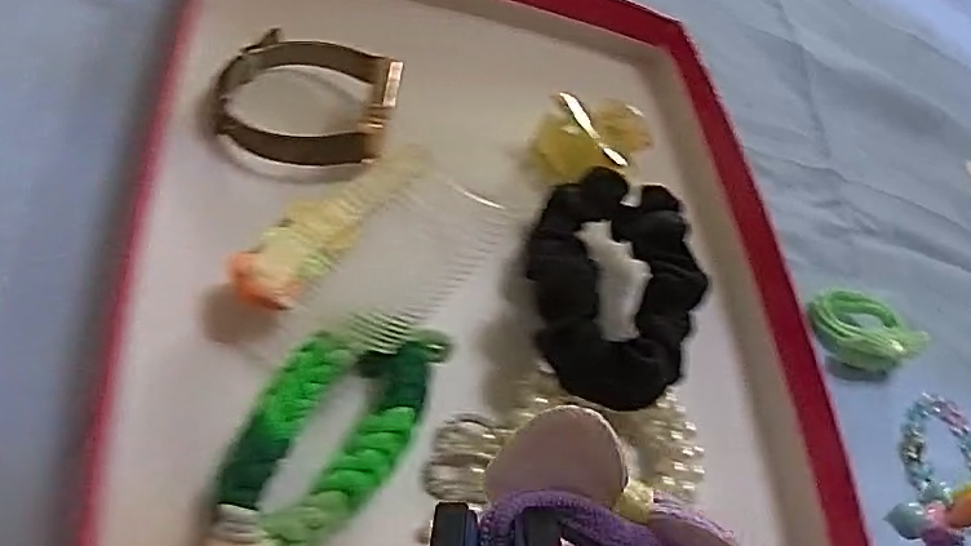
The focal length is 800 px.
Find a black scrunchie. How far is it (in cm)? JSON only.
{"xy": [602, 371], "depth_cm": 21.5}
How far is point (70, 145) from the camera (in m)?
0.215
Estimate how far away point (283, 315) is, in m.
0.215
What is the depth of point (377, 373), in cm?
21.1
